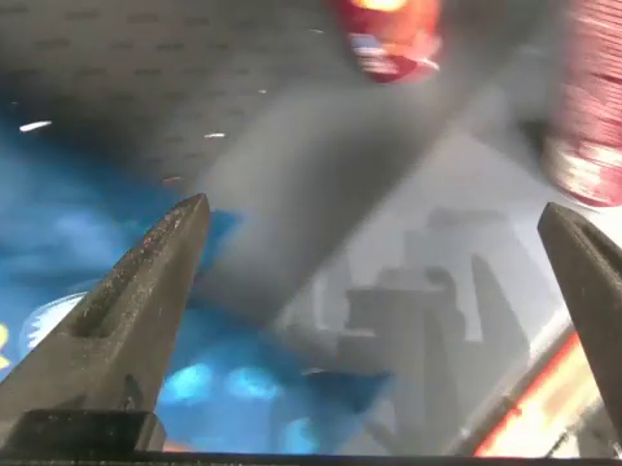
the back can at pixel 386,26 range from camera ... 27 centimeters
estimated depth of point 423,73 ... 31 centimeters
point 131,211 observed depth ... 25 centimeters
distance camera to point 22,21 ... 24 centimeters
